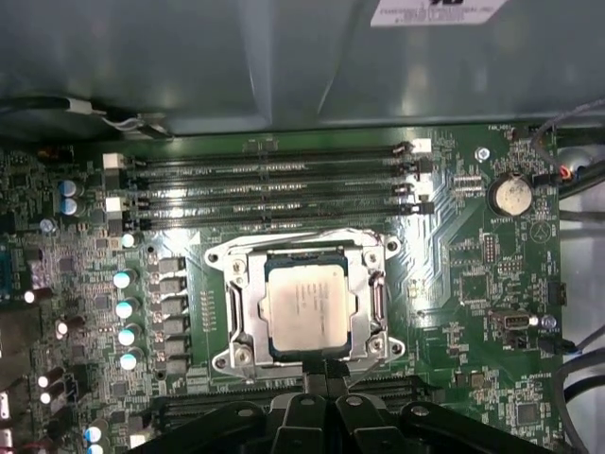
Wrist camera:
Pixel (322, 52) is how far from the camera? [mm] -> 111mm
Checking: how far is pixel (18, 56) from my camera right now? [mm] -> 108mm
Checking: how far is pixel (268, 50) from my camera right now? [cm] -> 10.9cm
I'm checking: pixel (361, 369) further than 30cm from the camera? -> no
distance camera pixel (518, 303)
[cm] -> 20.9cm
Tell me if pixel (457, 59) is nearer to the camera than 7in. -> yes
